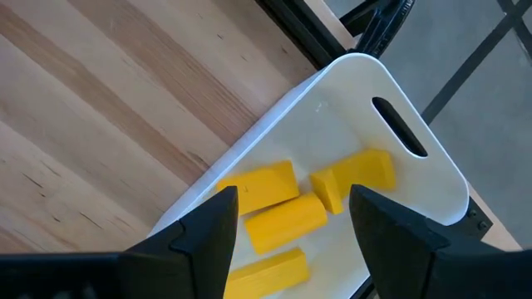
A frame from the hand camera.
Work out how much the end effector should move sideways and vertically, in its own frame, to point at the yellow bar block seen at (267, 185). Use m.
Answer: left by 0.013 m, then down by 0.045 m
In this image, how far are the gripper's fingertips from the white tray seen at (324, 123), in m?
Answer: 0.135 m
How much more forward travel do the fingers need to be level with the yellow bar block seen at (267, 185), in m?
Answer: 0.095 m
